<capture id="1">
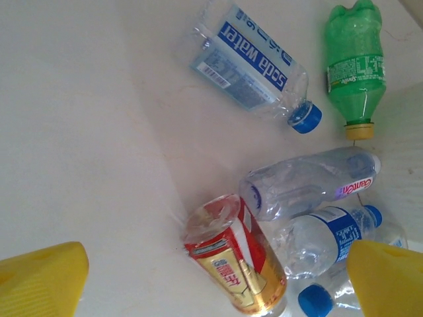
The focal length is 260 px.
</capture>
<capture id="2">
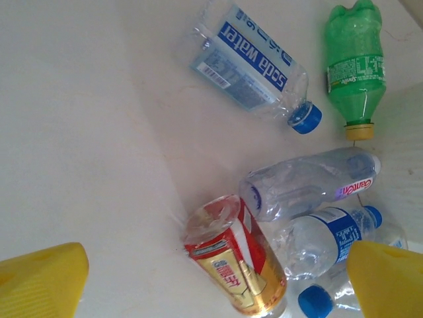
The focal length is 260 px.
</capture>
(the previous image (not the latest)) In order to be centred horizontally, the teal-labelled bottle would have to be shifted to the left.
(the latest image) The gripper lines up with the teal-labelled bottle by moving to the right.
